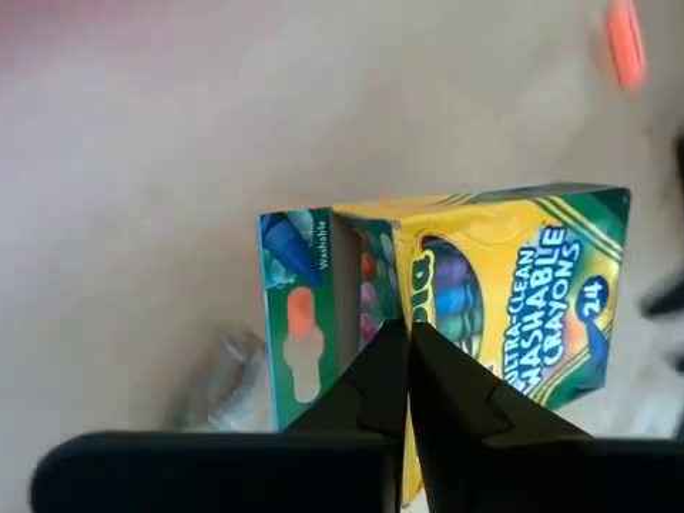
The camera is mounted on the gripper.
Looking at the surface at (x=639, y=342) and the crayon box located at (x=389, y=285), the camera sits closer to the crayon box located at (x=389, y=285).
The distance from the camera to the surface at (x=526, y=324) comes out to 0.13 metres.
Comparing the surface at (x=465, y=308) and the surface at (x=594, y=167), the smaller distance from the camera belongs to the surface at (x=465, y=308).
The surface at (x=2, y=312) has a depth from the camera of 0.14 metres.
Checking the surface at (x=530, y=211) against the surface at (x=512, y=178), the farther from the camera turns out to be the surface at (x=512, y=178).
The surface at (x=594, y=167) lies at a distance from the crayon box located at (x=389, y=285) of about 0.27 metres.
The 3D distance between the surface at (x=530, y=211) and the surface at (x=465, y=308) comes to 0.03 metres.
